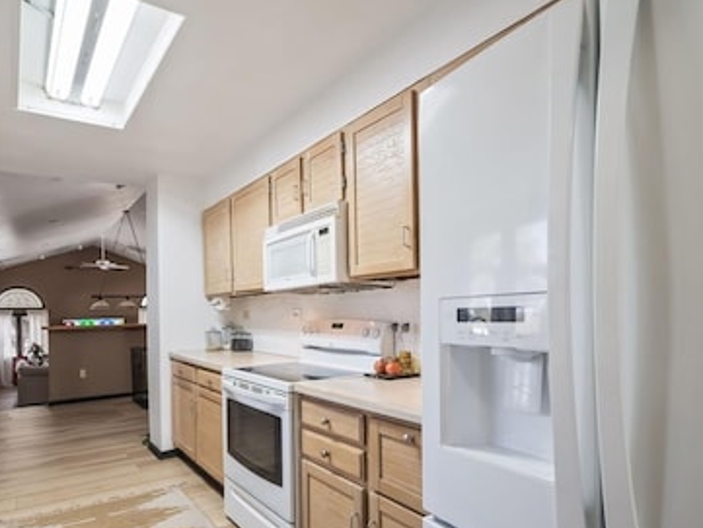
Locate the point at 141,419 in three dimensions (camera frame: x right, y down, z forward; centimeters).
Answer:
(-252, 185, 453)

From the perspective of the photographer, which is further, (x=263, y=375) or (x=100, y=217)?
(x=100, y=217)

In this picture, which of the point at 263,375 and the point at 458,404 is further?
the point at 263,375

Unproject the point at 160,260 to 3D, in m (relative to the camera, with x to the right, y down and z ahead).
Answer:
(-1.67, -0.02, 3.43)

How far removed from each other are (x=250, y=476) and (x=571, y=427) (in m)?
1.85

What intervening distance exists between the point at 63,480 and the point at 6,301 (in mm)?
8714

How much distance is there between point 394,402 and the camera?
58.7 inches

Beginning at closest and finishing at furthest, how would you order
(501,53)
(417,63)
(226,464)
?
(501,53) < (417,63) < (226,464)

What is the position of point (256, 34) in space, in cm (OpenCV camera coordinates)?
(-45, -99, 192)

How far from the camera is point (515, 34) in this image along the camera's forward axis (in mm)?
1003

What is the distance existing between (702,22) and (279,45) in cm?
166

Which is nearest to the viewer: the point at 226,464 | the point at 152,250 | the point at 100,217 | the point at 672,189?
the point at 672,189

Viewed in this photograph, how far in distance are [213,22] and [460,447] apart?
1831mm

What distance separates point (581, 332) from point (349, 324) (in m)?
1.76

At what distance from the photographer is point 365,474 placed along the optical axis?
155 cm

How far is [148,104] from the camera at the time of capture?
237cm

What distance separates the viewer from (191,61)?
6.71 ft

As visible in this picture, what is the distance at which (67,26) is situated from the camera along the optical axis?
1823 millimetres

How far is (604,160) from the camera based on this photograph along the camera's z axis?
2.58 feet

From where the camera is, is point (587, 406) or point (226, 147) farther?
point (226, 147)

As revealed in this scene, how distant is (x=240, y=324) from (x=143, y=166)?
61.5 inches

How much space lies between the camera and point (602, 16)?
2.75ft

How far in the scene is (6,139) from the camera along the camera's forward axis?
258 centimetres
